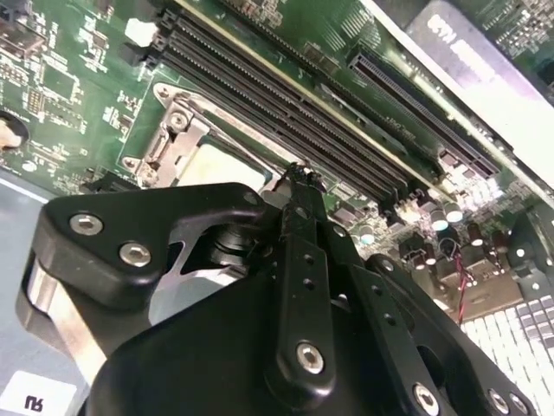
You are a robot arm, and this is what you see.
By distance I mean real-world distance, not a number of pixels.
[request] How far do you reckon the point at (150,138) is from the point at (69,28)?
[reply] 5.9 cm
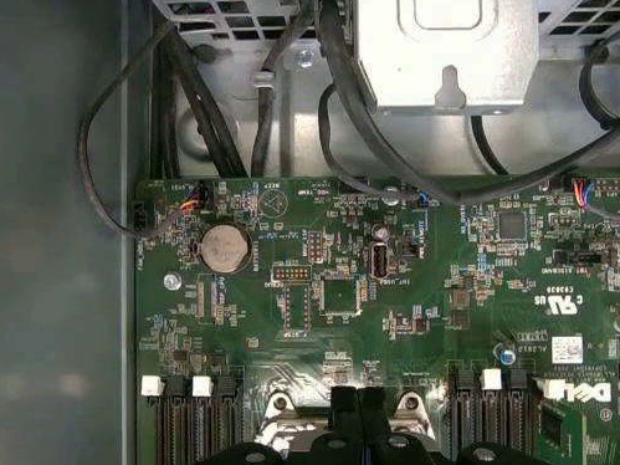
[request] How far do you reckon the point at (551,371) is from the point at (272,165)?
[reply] 15.1 cm
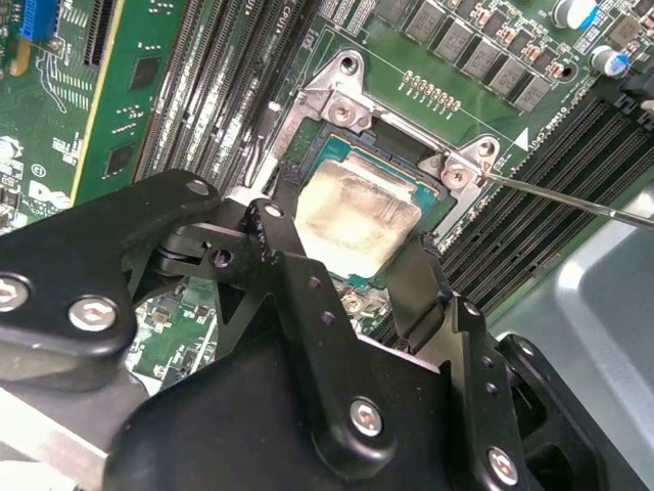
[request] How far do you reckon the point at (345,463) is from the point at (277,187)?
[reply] 9.2 cm
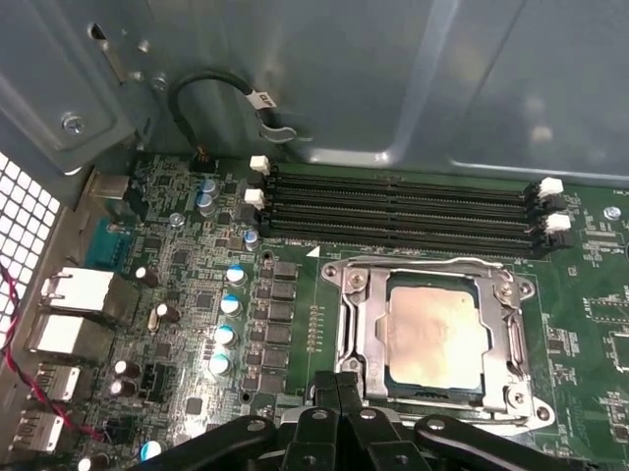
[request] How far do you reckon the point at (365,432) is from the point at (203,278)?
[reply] 11.4 cm
